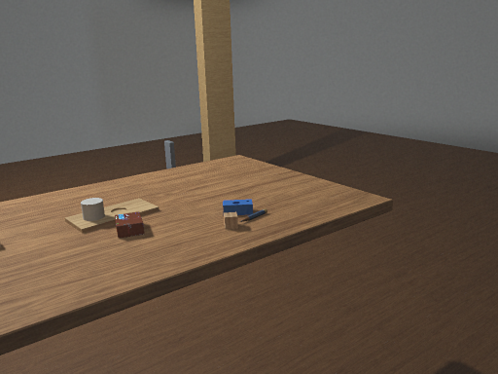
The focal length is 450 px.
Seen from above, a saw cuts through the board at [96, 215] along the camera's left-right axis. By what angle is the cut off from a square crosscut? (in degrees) approximately 48°
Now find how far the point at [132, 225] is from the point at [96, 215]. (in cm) approximately 12.1 cm
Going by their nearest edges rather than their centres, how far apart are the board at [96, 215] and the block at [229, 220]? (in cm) approximately 18.8 cm
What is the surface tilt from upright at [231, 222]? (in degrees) approximately 1°
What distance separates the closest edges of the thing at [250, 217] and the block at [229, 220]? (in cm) approximately 0.6 cm
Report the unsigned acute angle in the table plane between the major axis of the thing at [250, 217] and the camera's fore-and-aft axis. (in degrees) approximately 43°
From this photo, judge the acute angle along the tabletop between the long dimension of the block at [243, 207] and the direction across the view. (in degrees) approximately 3°
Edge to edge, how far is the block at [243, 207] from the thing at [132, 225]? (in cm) approximately 18.0 cm
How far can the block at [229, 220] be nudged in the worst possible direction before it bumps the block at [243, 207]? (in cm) approximately 5.1 cm
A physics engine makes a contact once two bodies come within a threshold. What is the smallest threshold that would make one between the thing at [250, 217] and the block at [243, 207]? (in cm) approximately 1.2 cm
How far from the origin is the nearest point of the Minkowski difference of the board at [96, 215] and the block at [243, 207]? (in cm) approximately 15.3 cm
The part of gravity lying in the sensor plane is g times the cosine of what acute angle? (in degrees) approximately 17°
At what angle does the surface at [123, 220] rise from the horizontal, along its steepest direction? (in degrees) approximately 1°
